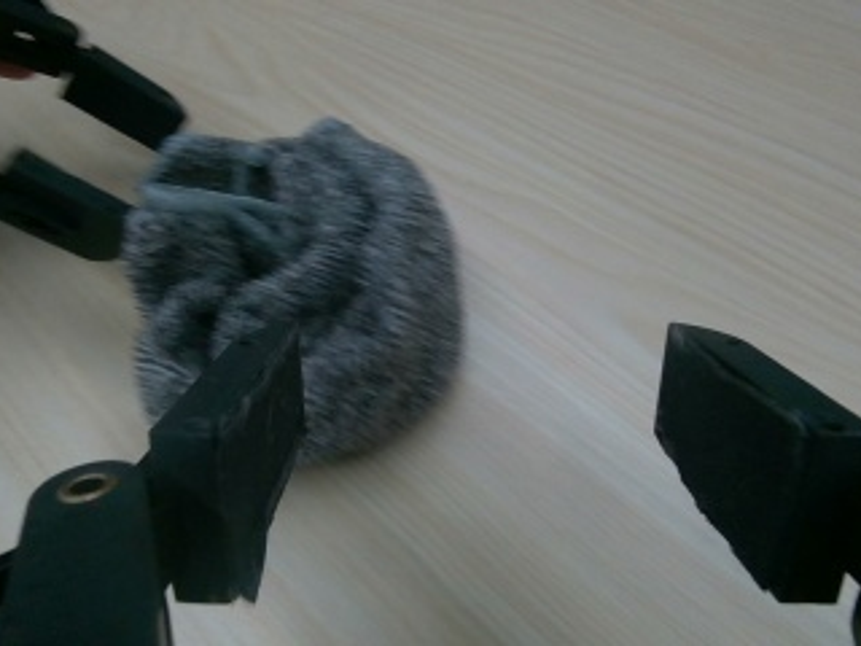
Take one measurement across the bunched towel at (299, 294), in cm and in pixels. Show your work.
Real size ≈ 9.7 cm
Endpoints: (138, 310), (459, 279)
Size in pixels = √((459 - 138)² + (310 - 279)²) = 322 px
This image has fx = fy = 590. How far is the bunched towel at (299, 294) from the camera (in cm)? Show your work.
Depth = focal length × real size / size in pixels = 590 × 9.7 / 322 = 17.8 cm
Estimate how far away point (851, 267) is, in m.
0.215
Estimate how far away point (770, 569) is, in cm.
7.4
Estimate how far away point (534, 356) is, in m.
0.196
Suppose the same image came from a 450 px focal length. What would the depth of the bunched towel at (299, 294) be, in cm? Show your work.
Depth = focal length × real size / size in pixels = 450 × 9.7 / 322 = 13.6 cm
